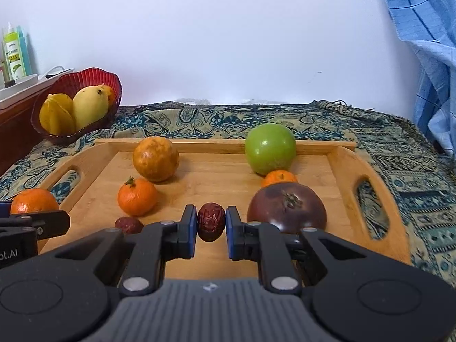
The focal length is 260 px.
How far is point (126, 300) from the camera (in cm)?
4.9
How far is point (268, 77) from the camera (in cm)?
60.8
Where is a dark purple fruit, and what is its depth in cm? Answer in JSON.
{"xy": [287, 208], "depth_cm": 17.9}
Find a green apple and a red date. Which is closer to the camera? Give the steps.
Green apple: pixel (270, 148), depth ≈ 26.1 cm
Red date: pixel (211, 221), depth ≈ 13.0 cm
Depths: 13.0 < 26.1
Answer: red date
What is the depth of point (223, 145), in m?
0.333
